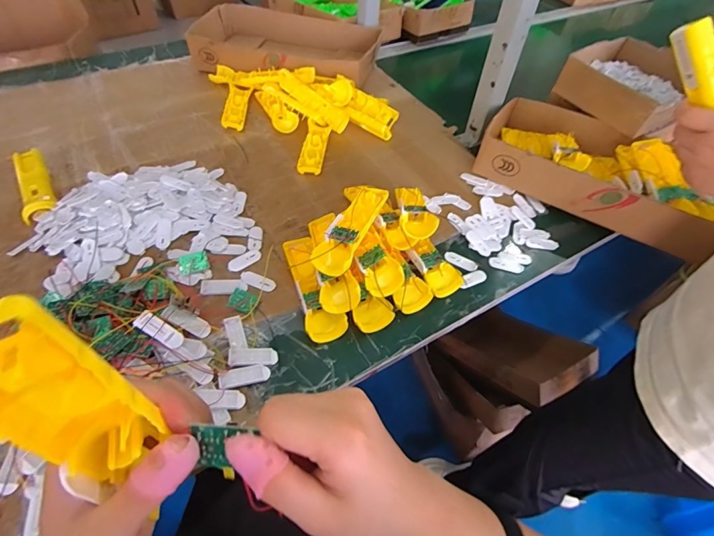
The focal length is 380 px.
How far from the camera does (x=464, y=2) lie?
1.094 metres

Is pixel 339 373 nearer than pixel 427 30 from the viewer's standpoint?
Yes

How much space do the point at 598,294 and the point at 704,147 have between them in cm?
120.6

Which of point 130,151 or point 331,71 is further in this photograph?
point 331,71

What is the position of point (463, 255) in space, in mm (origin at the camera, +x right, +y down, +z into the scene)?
(167, -19, 587)

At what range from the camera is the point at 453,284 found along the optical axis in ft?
1.753

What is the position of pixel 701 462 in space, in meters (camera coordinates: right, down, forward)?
(0.410, 0.231, 0.445)

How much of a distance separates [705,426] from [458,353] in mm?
583

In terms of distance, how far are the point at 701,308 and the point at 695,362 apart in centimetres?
6.8

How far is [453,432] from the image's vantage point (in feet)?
3.329

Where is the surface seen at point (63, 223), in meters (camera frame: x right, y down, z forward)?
(-0.422, -0.063, 0.540)

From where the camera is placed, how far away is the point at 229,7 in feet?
3.292

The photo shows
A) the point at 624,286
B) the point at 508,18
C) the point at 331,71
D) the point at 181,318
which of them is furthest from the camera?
the point at 624,286

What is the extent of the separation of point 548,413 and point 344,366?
41.4 centimetres

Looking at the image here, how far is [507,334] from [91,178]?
3.555 ft

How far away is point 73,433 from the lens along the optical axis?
0.558 ft

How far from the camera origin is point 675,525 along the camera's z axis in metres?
1.040

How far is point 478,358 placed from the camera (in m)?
0.957

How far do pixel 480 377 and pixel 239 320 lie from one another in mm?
690

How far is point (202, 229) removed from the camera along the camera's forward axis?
22.30 inches

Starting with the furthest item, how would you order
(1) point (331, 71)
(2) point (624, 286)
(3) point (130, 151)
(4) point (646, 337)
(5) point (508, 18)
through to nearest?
(2) point (624, 286) > (1) point (331, 71) > (3) point (130, 151) > (5) point (508, 18) > (4) point (646, 337)

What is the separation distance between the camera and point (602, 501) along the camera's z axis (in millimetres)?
1066

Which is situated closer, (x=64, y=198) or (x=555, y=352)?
(x=64, y=198)
